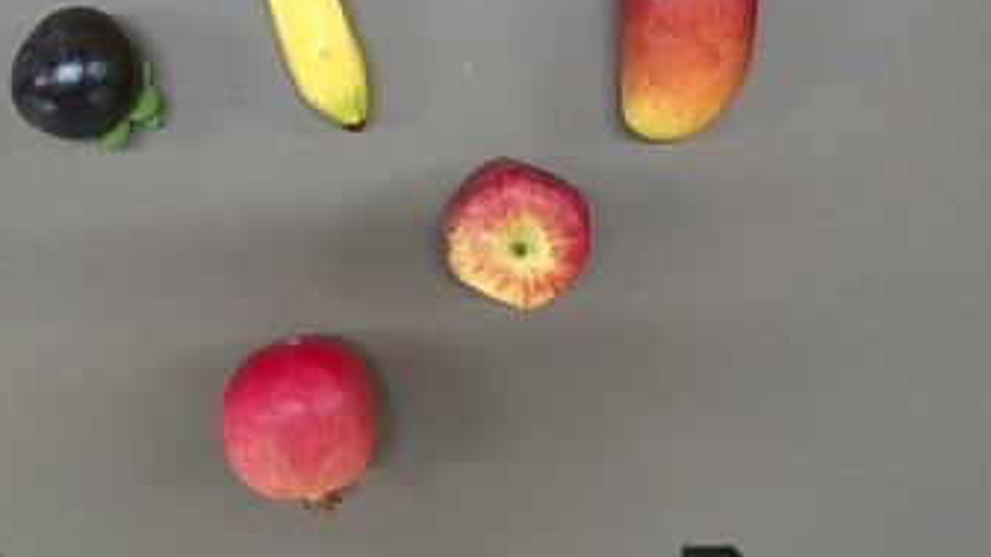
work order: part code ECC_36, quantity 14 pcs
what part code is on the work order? ECC_36
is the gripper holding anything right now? no, it doesn't look like it's holding or touching anything in view.
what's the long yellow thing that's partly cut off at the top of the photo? it's a banana with a dark tip.
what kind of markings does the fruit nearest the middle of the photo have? it has red streaks spreading out from a yellowish patch around a small dark spot.
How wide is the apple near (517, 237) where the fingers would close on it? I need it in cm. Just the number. 6.6
